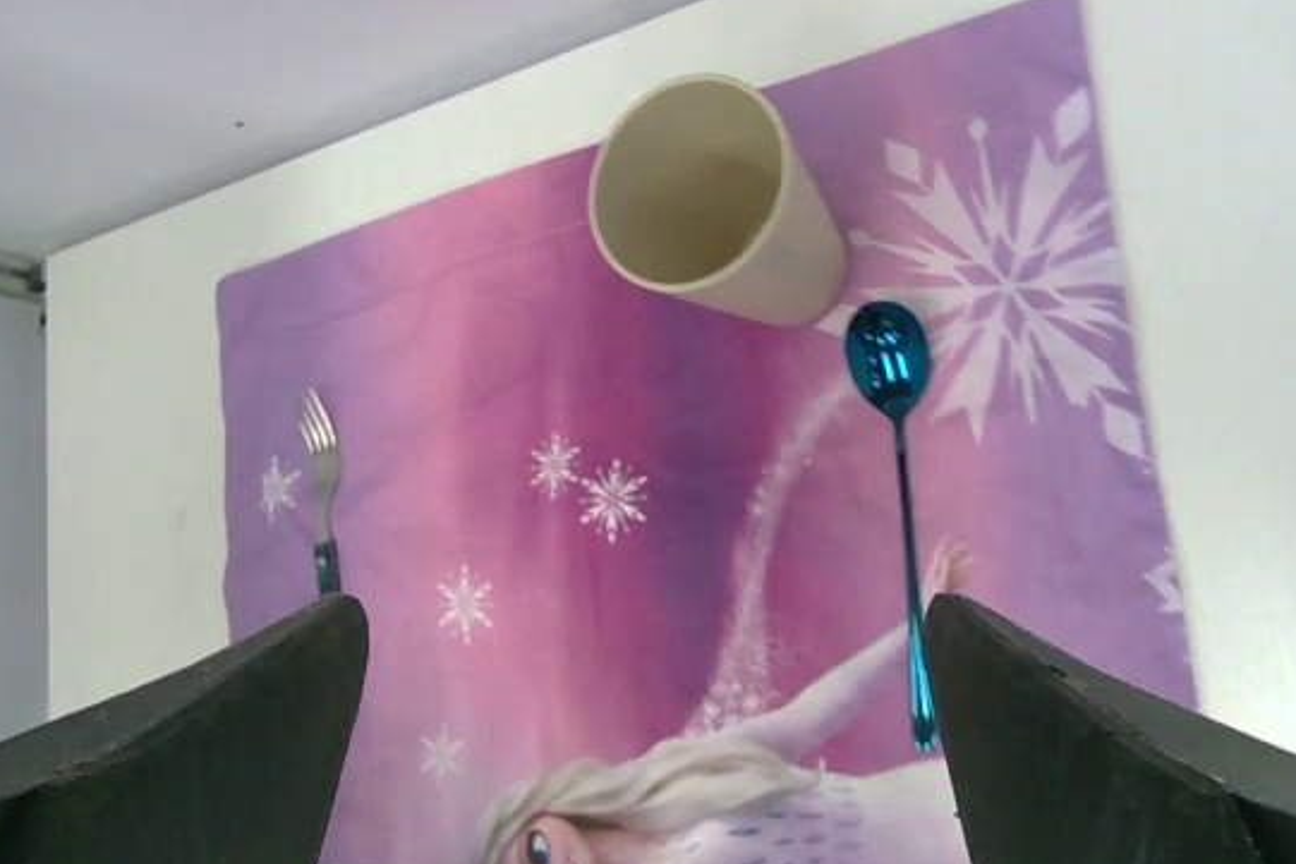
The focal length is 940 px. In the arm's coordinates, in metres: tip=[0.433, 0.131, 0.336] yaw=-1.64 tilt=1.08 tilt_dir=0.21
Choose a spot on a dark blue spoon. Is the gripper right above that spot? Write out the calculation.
Dark blue spoon: at (887, 353)
Spot straight below the gripper: (963, 612)
Error right in the image ≈ -0.025 m
Error up in the image ≈ 0.119 m
Image right, in the arm's axes = (cos(yaw), sin(yaw)) = (cos(-1.64), sin(-1.64)) = (-0.069, -0.998)
Image up, in the arm's axes = (-sin(yaw), cos(yaw)) = (0.998, -0.069)
Move = error right · image right + error up · image up = -0.025 · (-0.069, -0.998) + 0.119 · (0.998, -0.069) = (0.120, 0.017) m
Goal = tip + move = (0.433, 0.131) + (0.120, 0.017) = (0.553, 0.148) m
Distance to move = √(0.120² + 0.017²) = 0.121 m
Lined up (within 0.02 m)? 0.121 ≥ 0.02, so no
